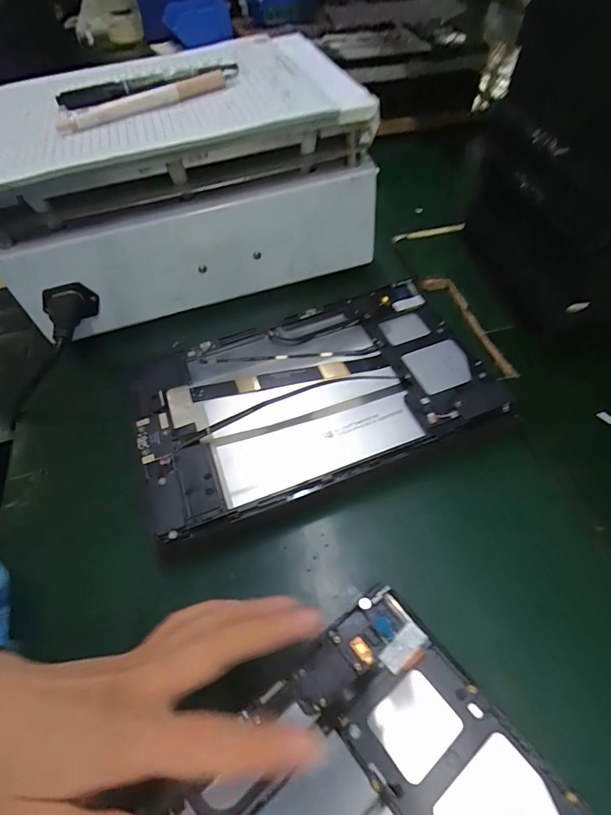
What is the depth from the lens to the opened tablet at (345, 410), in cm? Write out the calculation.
Edge pixels: (147, 509), (505, 383)
Physical size parallel to the image plane ≈ 27.0 cm
Size in the image = √((505 - 147)² + (509 - 383)²) = 380 px
Focal length ≈ 430 px
Depth = focal length · physical size / size in the image = 430 · 27.0 / 380 = 30.6 cm
